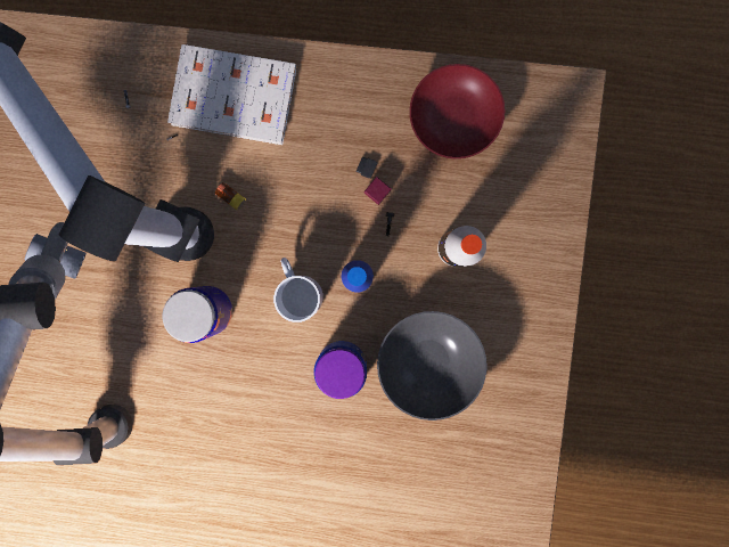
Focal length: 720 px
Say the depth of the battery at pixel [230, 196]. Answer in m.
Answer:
About 1.26 m.
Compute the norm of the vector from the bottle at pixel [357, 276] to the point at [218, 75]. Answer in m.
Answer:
Close to 0.45 m.
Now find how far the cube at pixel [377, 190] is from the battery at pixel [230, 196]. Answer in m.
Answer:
Roughly 0.26 m in a straight line.
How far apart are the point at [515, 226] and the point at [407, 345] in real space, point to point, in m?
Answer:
Best guess: 0.28 m.
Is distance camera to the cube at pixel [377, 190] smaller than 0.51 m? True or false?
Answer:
false
